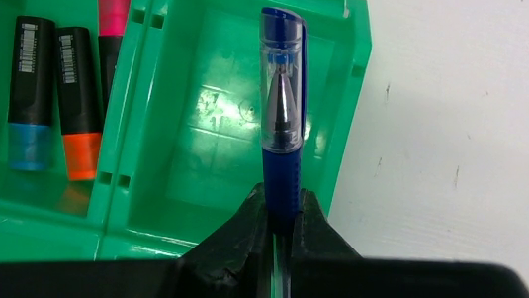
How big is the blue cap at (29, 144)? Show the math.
True span ≈ 3.2 cm
Endpoints: (28, 170), (30, 124)
Apparent span = √((30 - 28)² + (170 - 124)²) = 46 px
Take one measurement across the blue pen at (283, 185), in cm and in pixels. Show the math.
True span ≈ 1.0 cm
Endpoints: (264, 185), (300, 185)
Apparent span = 300 - 264 = 36 px
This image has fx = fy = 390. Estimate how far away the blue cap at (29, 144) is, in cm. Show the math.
Distance = focal length × true span / apparent span = 390 × 3.2 / 46 = 27.1 cm
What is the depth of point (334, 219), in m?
0.30
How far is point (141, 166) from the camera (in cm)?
21.8
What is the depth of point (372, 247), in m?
0.31
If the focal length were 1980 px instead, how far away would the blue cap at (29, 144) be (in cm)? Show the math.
Distance = focal length × true span / apparent span = 1980 × 3.2 / 46 = 137.7 cm
